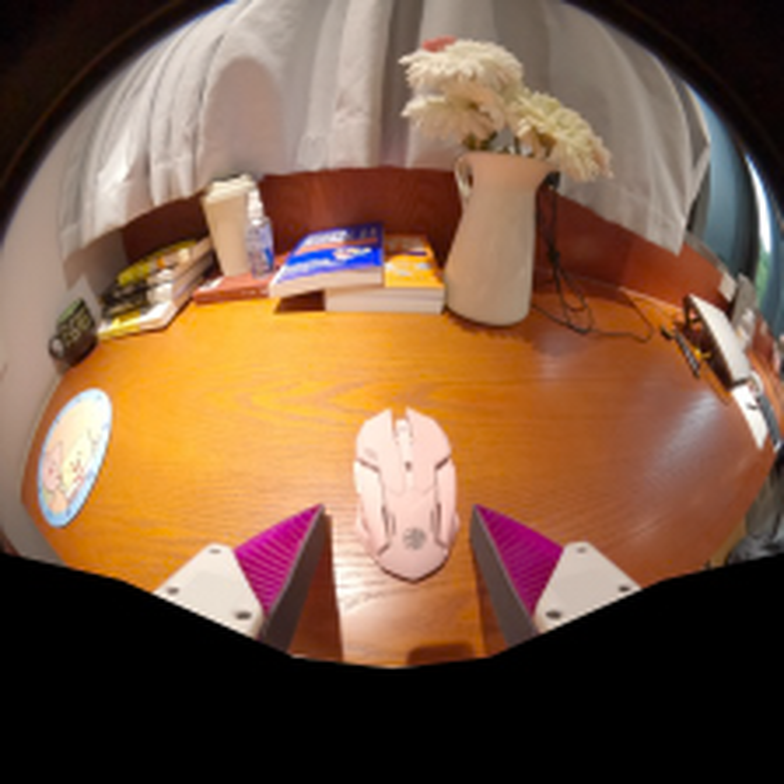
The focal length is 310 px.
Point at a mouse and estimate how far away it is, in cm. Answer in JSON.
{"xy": [404, 470], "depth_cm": 18.1}
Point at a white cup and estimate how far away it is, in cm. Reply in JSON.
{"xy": [225, 204], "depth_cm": 32.5}
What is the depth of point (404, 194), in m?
0.450
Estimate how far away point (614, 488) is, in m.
0.209
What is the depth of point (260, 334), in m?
0.348
